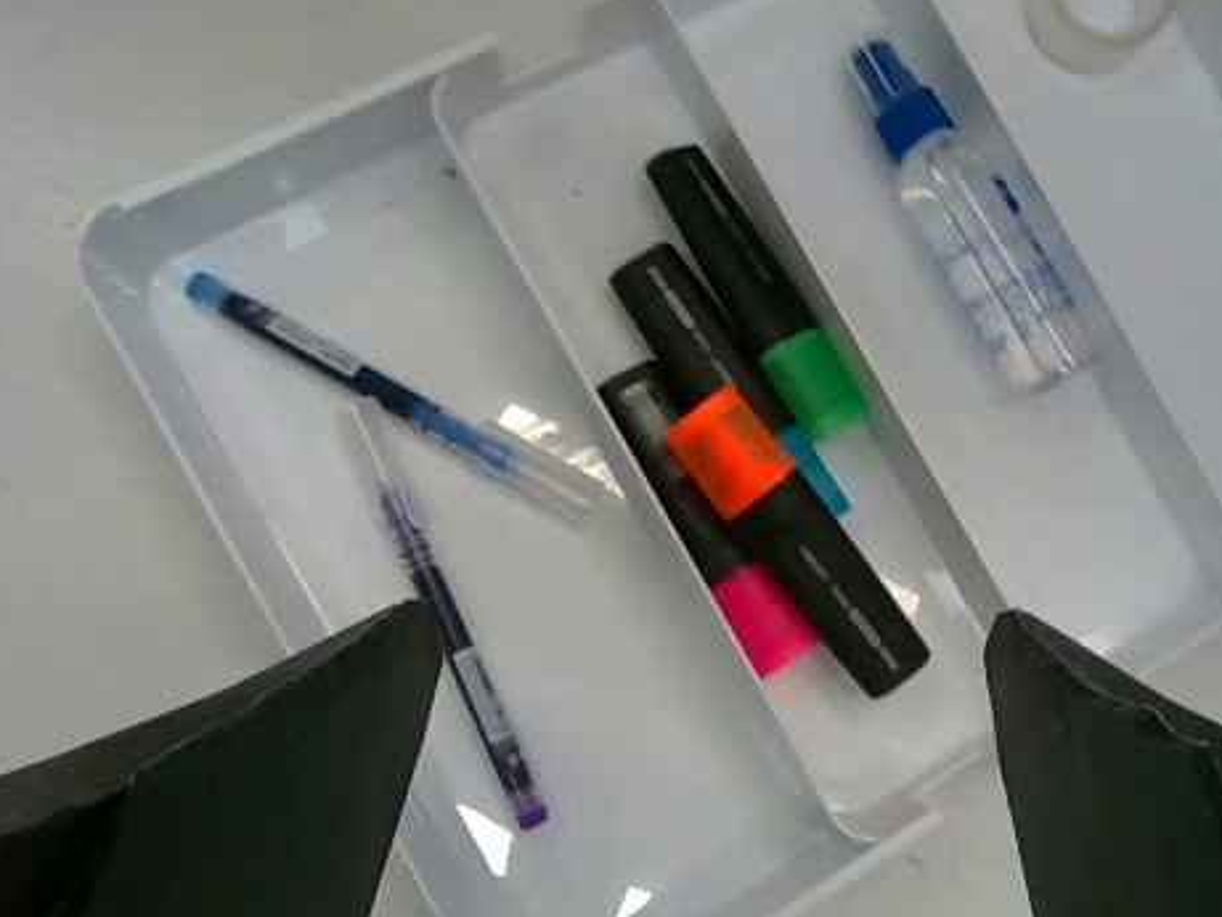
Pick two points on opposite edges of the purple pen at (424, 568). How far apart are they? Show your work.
True span ≈ 14.3 cm
Endpoints: (356, 403), (531, 827)
Span in pixels = sqrt((531 - 356)^2 + (827 - 403)^2) = 459 px
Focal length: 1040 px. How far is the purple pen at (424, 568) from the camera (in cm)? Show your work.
Distance = focal length * true span / span in pixels = 1040 * 14.3 / 459 = 32.4 cm
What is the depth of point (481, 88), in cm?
32.2
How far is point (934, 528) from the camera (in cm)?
34.0
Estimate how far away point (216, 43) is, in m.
0.333
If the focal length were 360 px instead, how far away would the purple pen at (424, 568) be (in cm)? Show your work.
Distance = focal length * true span / span in pixels = 360 * 14.3 / 459 = 11.2 cm
